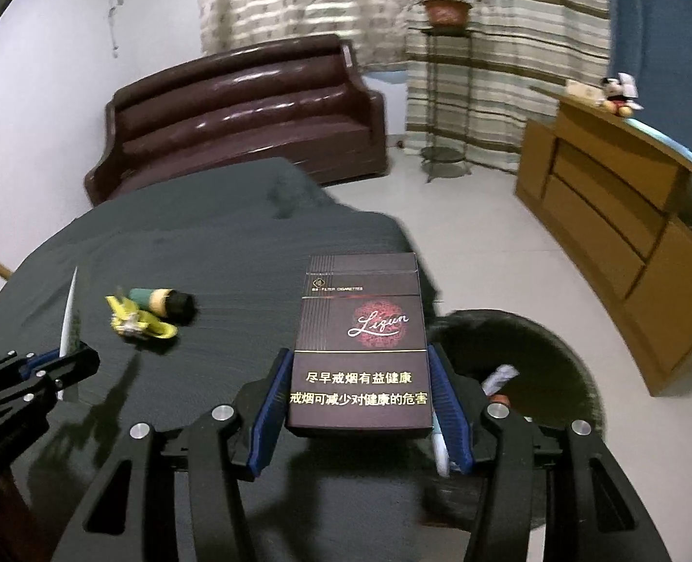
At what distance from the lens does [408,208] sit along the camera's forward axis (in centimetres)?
143.6

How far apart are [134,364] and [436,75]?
2044mm

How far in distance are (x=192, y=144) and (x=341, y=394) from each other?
6.779 ft

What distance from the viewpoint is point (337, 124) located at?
5.260 feet

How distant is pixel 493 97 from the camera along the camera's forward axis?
56.37 inches

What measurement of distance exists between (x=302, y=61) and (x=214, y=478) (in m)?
2.232

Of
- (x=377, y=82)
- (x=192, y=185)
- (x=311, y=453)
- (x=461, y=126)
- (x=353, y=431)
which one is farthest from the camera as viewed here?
(x=377, y=82)

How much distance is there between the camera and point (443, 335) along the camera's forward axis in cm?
29.8

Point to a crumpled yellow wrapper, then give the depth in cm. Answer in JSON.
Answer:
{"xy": [137, 323], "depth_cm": 17.7}

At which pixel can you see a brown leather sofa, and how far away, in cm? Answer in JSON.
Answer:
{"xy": [238, 119], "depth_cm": 164.6}

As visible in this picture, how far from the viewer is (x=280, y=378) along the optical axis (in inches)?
3.72

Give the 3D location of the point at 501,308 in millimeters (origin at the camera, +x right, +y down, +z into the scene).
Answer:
(526, 92, 912)

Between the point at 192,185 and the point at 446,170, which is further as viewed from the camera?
the point at 446,170

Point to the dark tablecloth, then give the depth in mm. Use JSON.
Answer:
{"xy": [219, 255], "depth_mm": 261}

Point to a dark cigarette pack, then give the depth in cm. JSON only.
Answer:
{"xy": [362, 323], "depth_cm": 11.6}

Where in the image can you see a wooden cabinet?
(622,226)

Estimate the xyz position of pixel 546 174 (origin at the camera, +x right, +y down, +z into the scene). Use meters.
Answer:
(0.933, -0.506, 1.104)

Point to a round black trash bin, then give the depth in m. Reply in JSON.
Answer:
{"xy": [549, 391], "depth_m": 0.274}

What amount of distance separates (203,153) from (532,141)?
1798mm

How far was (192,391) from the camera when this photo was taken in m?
0.160

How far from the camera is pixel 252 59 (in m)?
1.538

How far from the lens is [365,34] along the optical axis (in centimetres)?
156.5

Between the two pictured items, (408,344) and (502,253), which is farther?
(502,253)
